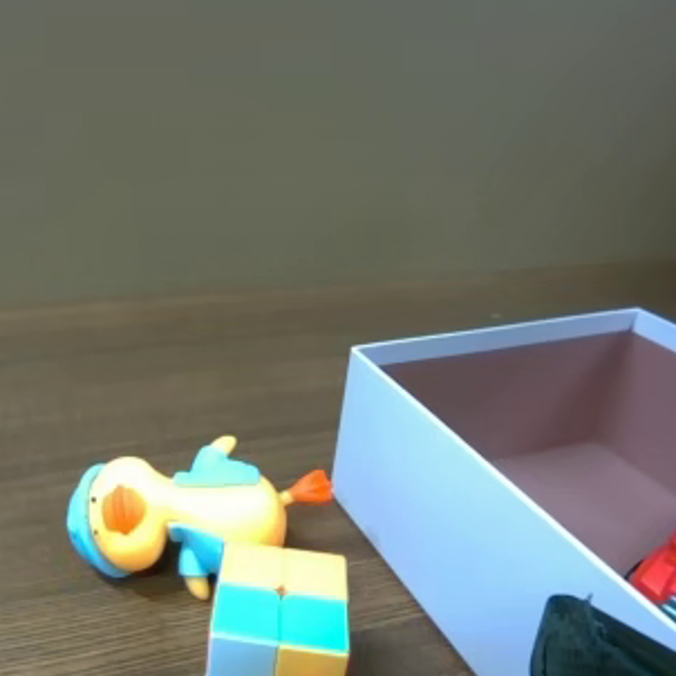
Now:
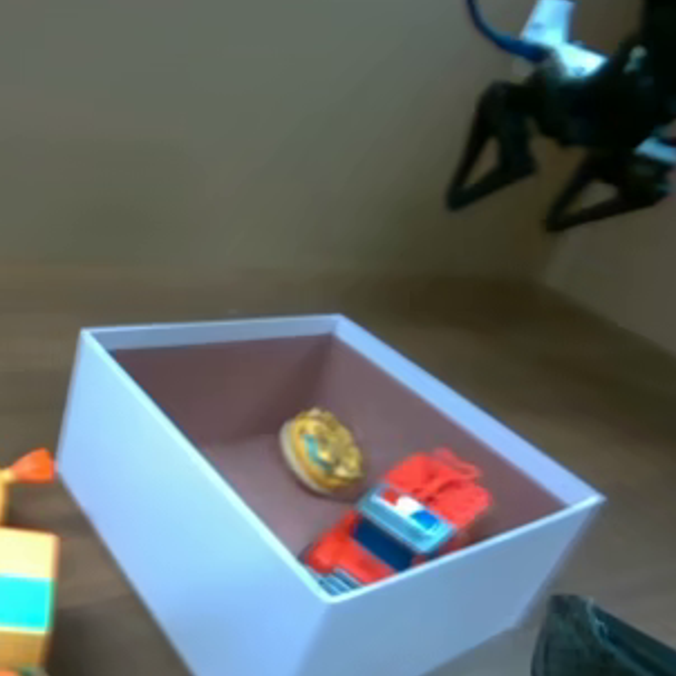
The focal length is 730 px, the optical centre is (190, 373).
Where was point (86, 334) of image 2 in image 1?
[355, 351]
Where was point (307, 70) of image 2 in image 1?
[565, 44]
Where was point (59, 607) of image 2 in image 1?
[353, 629]
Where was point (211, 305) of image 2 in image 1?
[474, 312]
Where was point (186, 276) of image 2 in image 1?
[443, 284]
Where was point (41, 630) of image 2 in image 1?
[341, 651]
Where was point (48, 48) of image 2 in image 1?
[286, 75]
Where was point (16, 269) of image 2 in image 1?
[269, 295]
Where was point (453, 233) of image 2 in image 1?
out of view
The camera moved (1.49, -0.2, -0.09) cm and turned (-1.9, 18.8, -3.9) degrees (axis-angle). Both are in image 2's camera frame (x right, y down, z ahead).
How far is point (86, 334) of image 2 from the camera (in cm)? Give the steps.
Same point in image 1: (355, 351)
Lens distortion: small
With the camera's turn undone = (355, 351) rotated by (1.9, -18.8, 3.9) degrees = (115, 330)
Disparity in x = 115 - 86 = 29 px
Pixels from centre = 115 - 190 = -75 px
Depth = (focal length * move right - pixels from centre * move ahead) / disparity = (730 * 1.49 - (-75) * (-0.09)) / 29 = (1087.7 - 6.75) / 29 = 1080.95 / 29 = 37.3 cm
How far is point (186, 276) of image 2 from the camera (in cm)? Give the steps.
Same point in image 1: (443, 284)
Lens distortion: small
With the camera's turn undone = (443, 284) rotated by (1.9, -18.8, 3.9) degrees = (201, 273)
Disparity in x = 201 - 186 = 15 px
Pixels from centre = 201 - 190 = 11 px
Depth = (focal length * move right - pixels from centre * move ahead) / disparity = (730 * 1.49 - 11 * (-0.09)) / 15 = (1087.7 - (-0.99)) / 15 = 1088.69 / 15 = 72.6 cm
